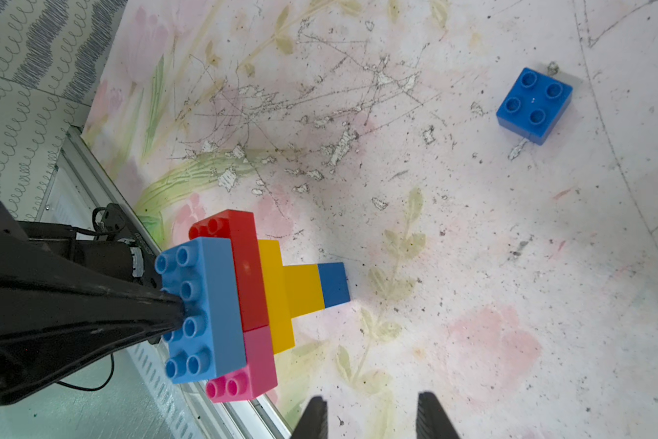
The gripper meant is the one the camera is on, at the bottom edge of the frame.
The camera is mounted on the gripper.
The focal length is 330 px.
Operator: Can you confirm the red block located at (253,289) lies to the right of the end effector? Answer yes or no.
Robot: No.
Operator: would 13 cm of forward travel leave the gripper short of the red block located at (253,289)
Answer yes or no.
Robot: No.
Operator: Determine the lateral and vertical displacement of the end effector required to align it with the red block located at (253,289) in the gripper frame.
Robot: Left 6.7 cm, down 2.6 cm.
